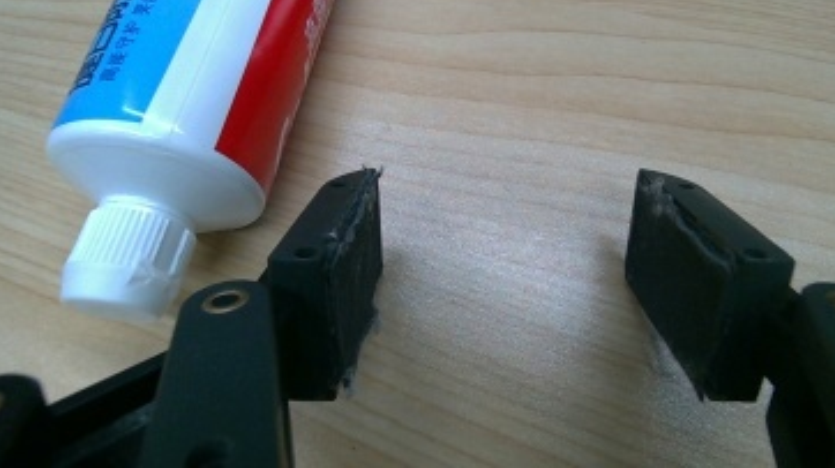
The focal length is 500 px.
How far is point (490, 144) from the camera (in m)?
0.125
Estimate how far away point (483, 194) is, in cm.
11.8
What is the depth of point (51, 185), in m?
0.119
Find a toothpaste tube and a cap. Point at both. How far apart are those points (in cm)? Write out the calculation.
Toothpaste tube: at (176, 121), depth ≈ 8.5 cm
Cap: at (134, 245), depth ≈ 8.4 cm
Gap across the image ≈ 2.2 cm
Depth gap = 8.5 − 8.4 = 0.1 cm
Straight-line distance = √(gap across the image² + depth gap²) = √(2.2² + 0.1²) = 2.2 cm
